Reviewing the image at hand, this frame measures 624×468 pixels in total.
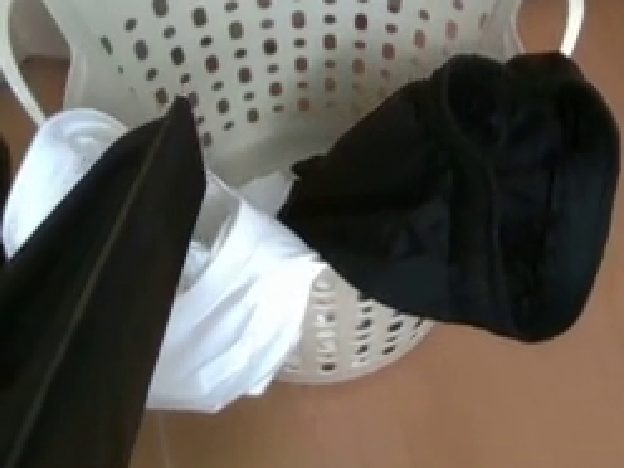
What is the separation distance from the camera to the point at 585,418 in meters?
0.858

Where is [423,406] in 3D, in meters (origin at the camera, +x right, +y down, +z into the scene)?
(0.121, 0.182, 0.874)

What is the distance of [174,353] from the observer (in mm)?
572

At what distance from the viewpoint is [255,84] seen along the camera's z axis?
0.936m

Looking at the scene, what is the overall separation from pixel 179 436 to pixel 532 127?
501 mm

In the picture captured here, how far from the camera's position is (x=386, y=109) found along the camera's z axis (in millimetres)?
589

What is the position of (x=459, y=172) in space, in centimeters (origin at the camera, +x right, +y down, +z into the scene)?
(10.4, -4.3, 56.7)

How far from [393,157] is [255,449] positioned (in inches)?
15.59

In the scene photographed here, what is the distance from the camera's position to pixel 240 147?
3.286 feet

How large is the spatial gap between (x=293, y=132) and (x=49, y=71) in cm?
35.8

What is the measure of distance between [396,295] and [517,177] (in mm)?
121

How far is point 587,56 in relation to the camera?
113.4 cm

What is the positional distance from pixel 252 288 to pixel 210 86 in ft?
1.291

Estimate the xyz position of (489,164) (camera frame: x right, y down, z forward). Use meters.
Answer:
(0.123, -0.048, 0.552)

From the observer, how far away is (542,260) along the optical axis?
1.916 ft

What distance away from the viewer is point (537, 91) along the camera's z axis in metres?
0.562

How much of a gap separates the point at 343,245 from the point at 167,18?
34.2 cm

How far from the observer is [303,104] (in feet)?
3.212
